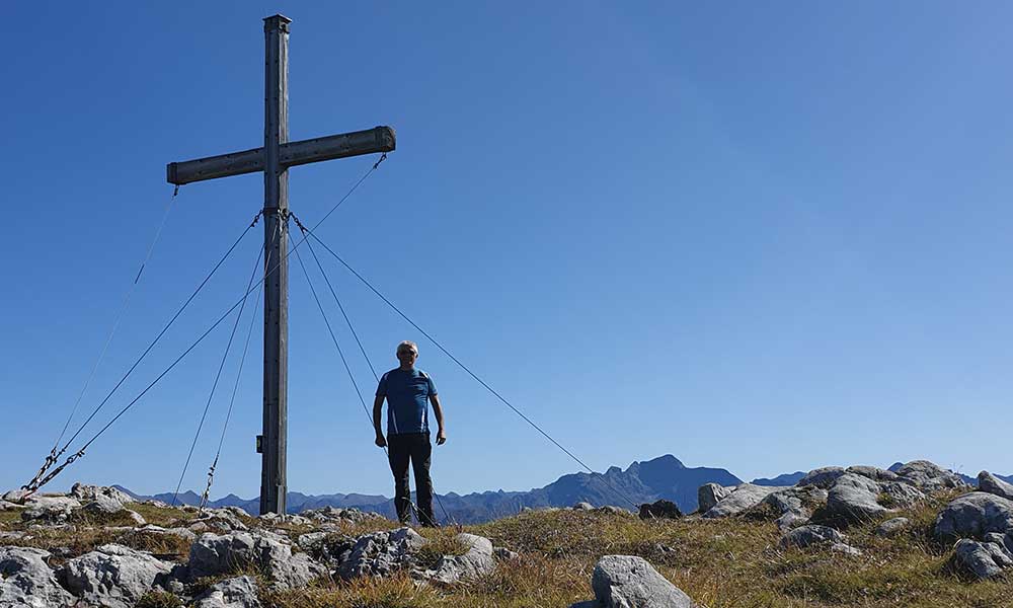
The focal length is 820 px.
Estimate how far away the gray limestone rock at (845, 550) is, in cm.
828.1
